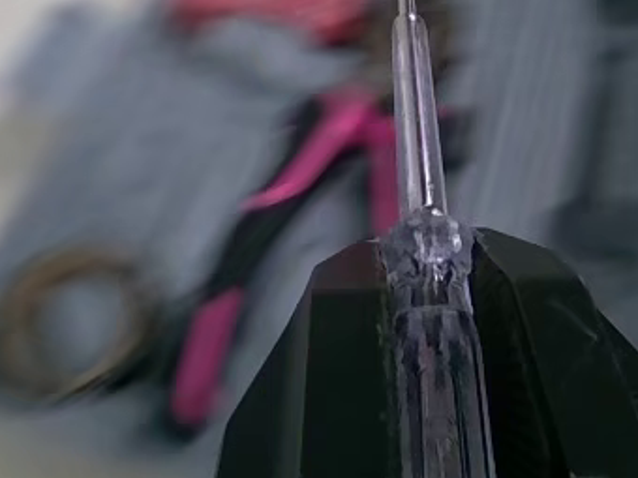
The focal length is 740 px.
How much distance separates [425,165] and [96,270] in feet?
0.348

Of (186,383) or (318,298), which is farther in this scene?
(186,383)

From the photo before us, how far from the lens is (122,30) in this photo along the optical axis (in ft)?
0.757

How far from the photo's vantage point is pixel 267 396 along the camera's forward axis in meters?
0.069

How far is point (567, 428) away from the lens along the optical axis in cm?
6.0

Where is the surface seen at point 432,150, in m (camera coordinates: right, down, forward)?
(0.017, -0.013, 0.109)

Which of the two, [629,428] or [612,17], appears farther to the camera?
[612,17]

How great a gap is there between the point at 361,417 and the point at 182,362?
0.116 m

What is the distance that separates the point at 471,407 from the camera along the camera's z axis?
80 mm

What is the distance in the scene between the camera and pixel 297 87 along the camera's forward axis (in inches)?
8.21

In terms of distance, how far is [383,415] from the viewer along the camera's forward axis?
6.3 centimetres

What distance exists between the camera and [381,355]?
69mm

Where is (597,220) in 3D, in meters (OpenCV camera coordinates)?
(0.070, -0.004, 0.179)

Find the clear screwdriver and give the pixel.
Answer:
(413, 203)

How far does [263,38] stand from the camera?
219mm

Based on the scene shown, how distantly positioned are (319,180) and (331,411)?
13.1cm

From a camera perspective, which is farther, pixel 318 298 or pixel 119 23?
pixel 119 23

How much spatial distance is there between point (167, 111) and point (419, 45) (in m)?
0.110
